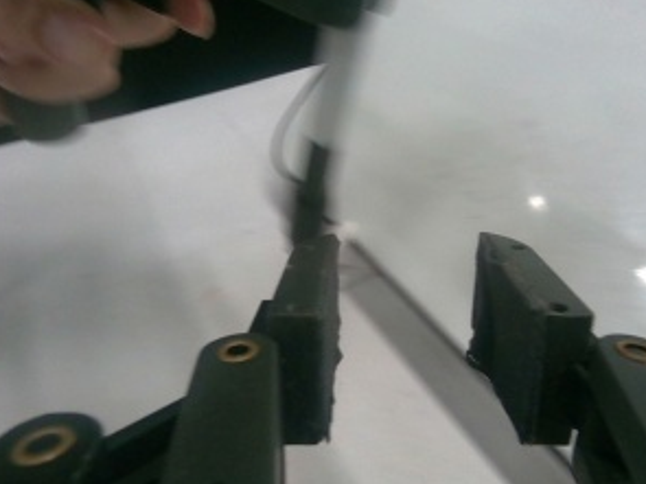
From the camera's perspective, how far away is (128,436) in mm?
62

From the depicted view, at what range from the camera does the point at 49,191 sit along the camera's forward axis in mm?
385

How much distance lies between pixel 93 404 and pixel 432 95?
0.221m

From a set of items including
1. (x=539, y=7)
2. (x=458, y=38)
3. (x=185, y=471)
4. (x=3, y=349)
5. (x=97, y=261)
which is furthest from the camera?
(x=97, y=261)

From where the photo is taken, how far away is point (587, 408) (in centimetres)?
6.9

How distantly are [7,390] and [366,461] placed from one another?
0.178 metres

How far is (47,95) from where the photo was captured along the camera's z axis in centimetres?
17.0

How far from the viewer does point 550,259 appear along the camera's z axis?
0.554ft

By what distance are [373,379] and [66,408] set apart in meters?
0.142

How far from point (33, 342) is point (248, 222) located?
13.6 cm

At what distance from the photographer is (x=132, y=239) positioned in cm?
32.4

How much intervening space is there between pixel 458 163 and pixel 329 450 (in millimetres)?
136

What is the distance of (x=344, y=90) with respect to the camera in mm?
294

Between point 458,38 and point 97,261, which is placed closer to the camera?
point 458,38

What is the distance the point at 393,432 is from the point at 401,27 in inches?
8.72

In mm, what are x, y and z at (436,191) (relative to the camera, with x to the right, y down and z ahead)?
(53, -23, 217)

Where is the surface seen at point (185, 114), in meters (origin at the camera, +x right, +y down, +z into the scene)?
(-0.131, -0.122, 0.470)

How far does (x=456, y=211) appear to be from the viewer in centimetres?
20.6

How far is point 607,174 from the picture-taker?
0.540 feet

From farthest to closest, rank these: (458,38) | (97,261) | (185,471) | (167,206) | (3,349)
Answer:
1. (167,206)
2. (97,261)
3. (3,349)
4. (458,38)
5. (185,471)

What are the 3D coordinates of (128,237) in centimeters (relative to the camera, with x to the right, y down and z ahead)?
(-12.8, -0.3, 32.7)

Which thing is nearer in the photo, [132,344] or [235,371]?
[235,371]
